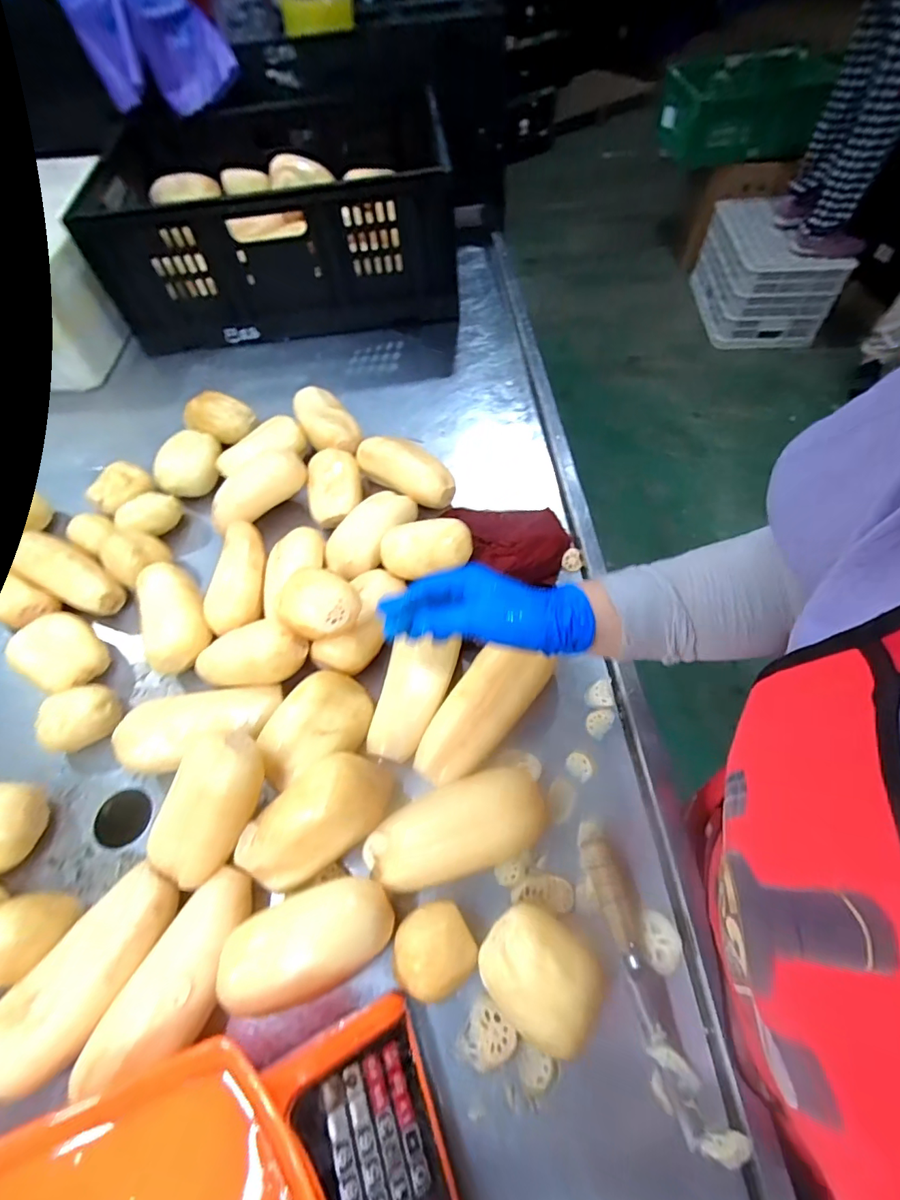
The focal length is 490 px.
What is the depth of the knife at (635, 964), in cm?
39.9
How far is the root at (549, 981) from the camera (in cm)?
39.2
